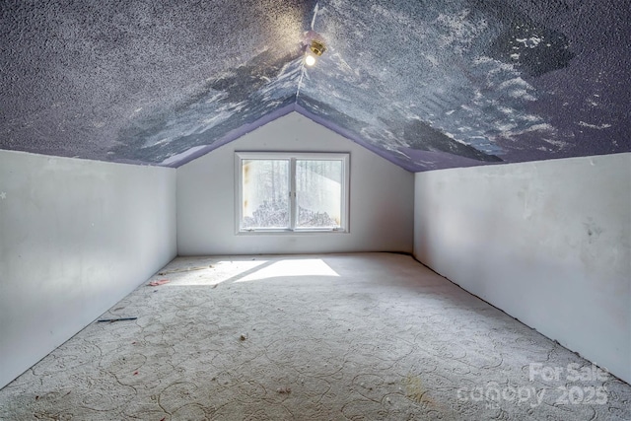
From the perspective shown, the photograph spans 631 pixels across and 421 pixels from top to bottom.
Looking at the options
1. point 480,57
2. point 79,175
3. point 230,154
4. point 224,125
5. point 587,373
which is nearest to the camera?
point 480,57

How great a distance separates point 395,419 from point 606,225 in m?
1.76

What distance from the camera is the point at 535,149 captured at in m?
2.52

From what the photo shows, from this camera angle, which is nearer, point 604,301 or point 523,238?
point 604,301

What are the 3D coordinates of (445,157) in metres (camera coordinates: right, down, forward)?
(1.38, -0.57, 3.76)

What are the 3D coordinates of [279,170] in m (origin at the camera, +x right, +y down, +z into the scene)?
(-0.56, -0.63, 5.50)

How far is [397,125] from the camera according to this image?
135 inches

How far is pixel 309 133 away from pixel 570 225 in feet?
12.2

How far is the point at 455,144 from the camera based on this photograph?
3.15 metres

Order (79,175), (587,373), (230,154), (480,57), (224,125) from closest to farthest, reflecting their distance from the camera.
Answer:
(480,57) → (587,373) → (79,175) → (224,125) → (230,154)

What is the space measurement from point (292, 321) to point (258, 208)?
113 inches

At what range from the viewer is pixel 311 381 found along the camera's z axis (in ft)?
6.73

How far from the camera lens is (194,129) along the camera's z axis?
3551 millimetres

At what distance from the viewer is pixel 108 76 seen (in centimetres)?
174

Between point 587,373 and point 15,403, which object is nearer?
point 15,403

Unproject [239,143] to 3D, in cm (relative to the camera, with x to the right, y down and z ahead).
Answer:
(-115, -101, 530)

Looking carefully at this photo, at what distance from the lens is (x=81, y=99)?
1802mm

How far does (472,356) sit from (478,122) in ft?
5.23

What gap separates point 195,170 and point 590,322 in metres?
4.83

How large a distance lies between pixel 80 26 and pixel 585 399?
9.65 feet

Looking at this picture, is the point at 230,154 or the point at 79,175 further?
the point at 230,154

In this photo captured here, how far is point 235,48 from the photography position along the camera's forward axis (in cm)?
214

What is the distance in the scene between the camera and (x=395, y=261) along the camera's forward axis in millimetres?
5078
